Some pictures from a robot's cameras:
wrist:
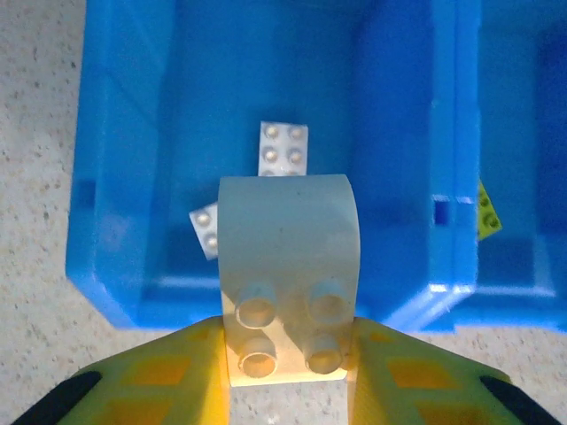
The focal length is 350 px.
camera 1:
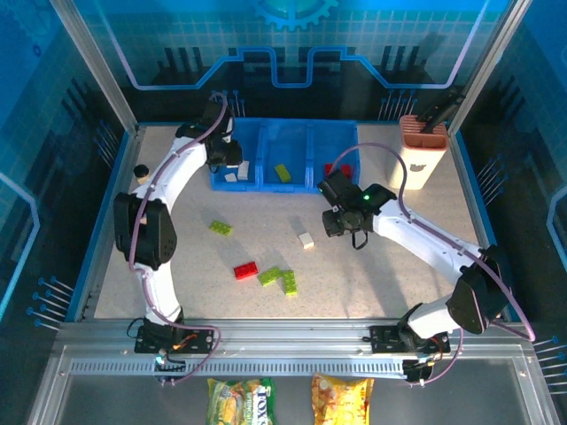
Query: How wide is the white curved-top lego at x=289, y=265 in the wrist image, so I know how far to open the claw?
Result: Just about 3.3 cm.
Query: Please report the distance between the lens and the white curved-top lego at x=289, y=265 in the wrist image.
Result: Maybe 8.1 cm.
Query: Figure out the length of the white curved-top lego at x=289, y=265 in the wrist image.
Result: I make the white curved-top lego at x=289, y=265 in the wrist image about 5.5 cm.
